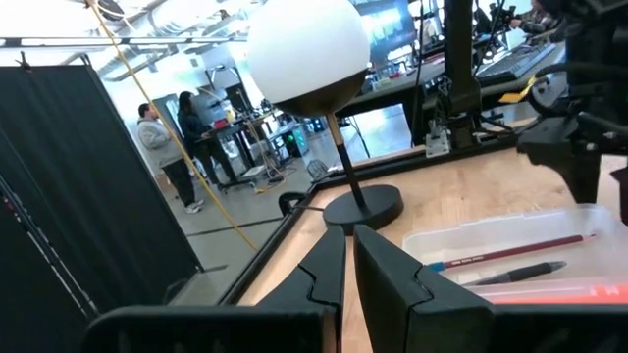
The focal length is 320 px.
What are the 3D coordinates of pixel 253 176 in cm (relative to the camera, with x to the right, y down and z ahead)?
(-90.1, -4.1, 455.5)

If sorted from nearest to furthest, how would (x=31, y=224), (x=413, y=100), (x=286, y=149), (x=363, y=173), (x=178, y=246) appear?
(x=363, y=173) → (x=413, y=100) → (x=31, y=224) → (x=178, y=246) → (x=286, y=149)

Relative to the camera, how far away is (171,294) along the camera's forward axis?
7.679 ft

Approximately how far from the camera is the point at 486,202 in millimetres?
502

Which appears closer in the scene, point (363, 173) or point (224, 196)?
point (363, 173)

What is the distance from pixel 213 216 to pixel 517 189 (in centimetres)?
384.1

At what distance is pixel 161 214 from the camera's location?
2.441 metres

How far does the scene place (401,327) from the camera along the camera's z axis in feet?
0.209

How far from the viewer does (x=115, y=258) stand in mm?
2010

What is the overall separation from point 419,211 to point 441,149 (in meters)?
0.250

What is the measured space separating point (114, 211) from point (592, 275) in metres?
2.401

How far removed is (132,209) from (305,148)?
304.7cm

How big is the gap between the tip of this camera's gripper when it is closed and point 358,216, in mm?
462

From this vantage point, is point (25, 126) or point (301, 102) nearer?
point (301, 102)

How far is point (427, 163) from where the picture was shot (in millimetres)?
734

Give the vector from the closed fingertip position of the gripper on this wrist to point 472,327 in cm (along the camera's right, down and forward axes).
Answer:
(1.0, 0.0, -6.9)

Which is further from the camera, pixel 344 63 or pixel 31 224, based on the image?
pixel 31 224

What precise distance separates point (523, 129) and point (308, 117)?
0.472m

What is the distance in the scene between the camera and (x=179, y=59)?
184.04 inches

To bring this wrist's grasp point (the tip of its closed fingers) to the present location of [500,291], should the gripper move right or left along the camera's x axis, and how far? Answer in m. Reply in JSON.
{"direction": "right", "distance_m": 0.177}

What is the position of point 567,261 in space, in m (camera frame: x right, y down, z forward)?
(0.266, 0.086, 0.333)

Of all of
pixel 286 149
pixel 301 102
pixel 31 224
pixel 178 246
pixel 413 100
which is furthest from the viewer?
pixel 286 149

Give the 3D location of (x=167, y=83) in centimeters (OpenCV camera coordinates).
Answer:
(-214.3, -138.0, 453.4)

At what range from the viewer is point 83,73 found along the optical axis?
6.944 feet

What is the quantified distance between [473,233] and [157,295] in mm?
2378

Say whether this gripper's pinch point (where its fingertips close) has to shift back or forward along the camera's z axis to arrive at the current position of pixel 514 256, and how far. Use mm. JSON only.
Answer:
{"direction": "forward", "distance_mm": 259}

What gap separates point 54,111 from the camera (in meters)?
1.879
